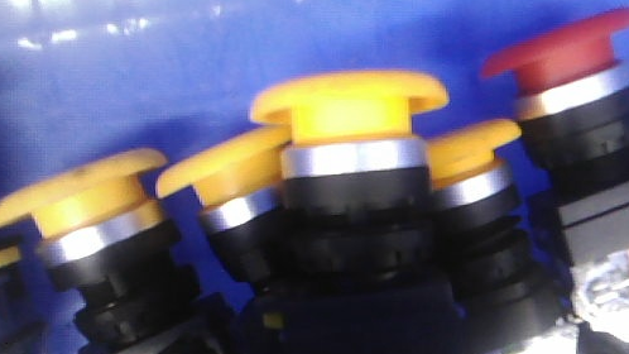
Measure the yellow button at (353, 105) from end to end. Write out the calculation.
True size ≈ 3.7 cm
Opposite edges: (251, 114), (448, 98)
Size in pixels = sqrt((448 - 251)^2 + (114 - 98)^2) = 198 px
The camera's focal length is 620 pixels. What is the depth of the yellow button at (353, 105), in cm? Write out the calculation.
Distance from the camera = focal length * true size / size in pixels = 620 * 3.7 / 198 = 11.6 cm
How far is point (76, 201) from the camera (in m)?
0.131
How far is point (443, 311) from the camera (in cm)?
11.4
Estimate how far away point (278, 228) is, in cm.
13.6
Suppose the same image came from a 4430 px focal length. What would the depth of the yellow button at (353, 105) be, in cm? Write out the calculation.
Distance from the camera = focal length * true size / size in pixels = 4430 * 3.7 / 198 = 82.8 cm
